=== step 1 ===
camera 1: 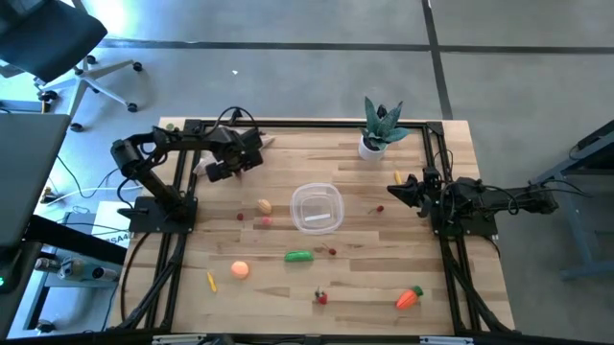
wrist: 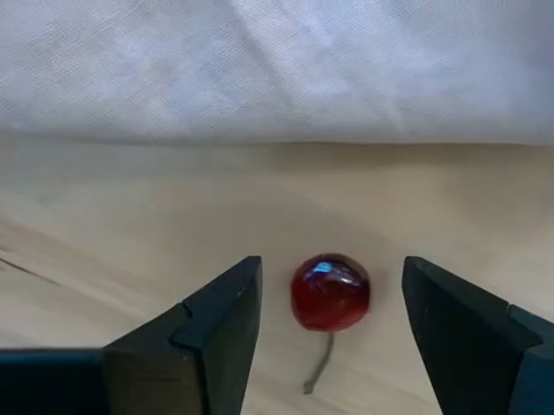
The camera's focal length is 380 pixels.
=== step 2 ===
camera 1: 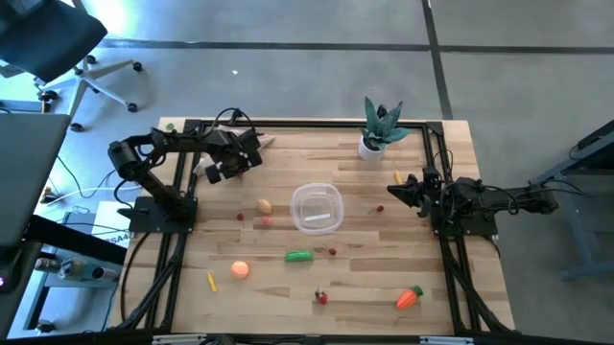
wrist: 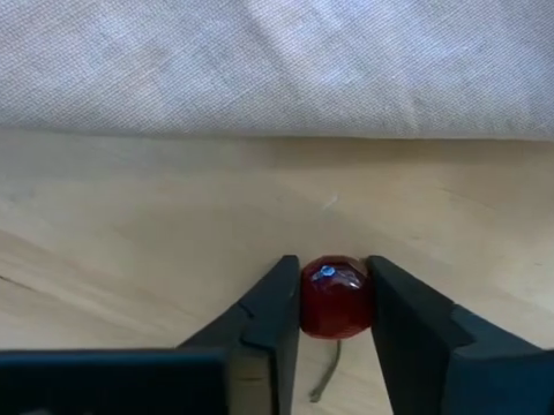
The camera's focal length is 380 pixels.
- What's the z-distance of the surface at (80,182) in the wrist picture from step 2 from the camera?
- About 0.104 m
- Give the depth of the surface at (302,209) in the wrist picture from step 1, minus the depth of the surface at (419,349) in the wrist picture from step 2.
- 0.045 m
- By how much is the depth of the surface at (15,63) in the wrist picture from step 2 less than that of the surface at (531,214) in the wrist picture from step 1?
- 0.027 m
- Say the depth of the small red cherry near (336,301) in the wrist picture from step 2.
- About 0.092 m
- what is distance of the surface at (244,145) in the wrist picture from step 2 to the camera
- About 0.099 m
